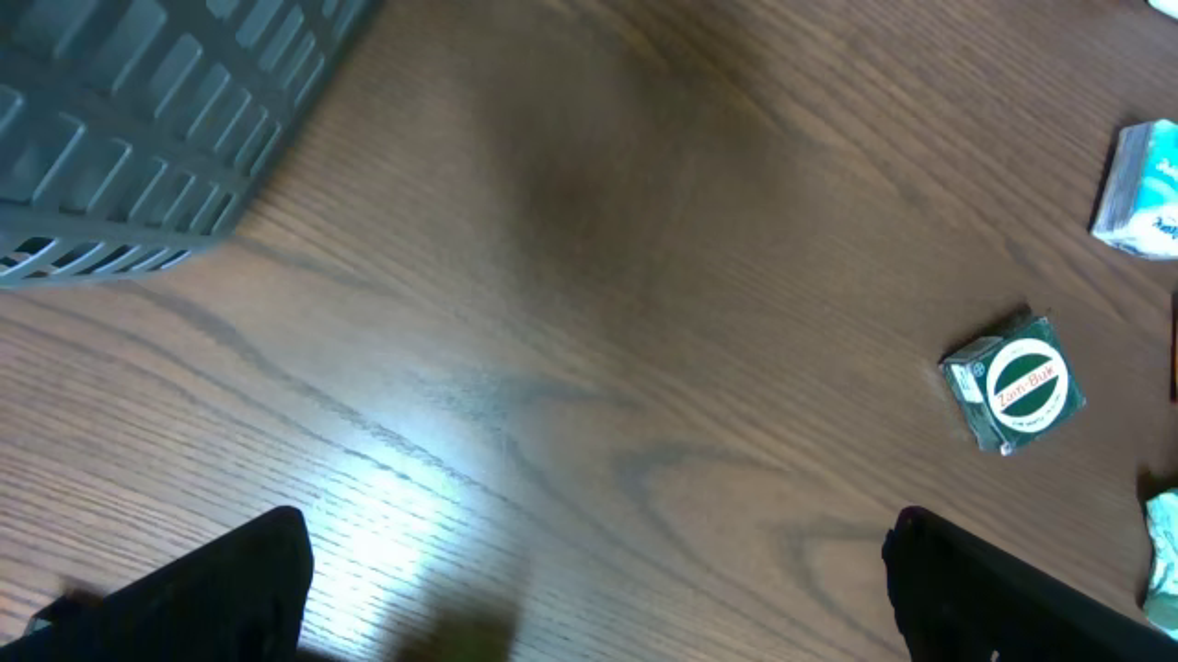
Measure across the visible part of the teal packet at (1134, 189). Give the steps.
True size ≈ 8.1 cm
Endpoints: (1134, 125), (1134, 254)
Apparent size = 254 - 125 = 129 px
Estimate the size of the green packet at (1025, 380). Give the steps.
True size ≈ 6.8 cm
Endpoints: (964, 411), (1066, 360)
Apparent size = sqrt((1066 - 964)^2 + (411 - 360)^2) = 114 px
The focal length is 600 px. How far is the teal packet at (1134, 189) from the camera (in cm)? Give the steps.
Distance from the camera = focal length * true size / apparent size = 600 * 8.1 / 129 = 37.7 cm
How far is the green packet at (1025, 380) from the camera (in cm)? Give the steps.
Distance from the camera = focal length * true size / apparent size = 600 * 6.8 / 114 = 35.8 cm
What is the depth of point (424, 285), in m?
0.323
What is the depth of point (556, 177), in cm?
33.2
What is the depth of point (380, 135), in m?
0.318
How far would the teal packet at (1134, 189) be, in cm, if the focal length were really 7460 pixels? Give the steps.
Distance from the camera = focal length * true size / apparent size = 7460 * 8.1 / 129 = 468.4 cm
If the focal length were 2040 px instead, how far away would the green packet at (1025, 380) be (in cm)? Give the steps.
Distance from the camera = focal length * true size / apparent size = 2040 * 6.8 / 114 = 121.7 cm
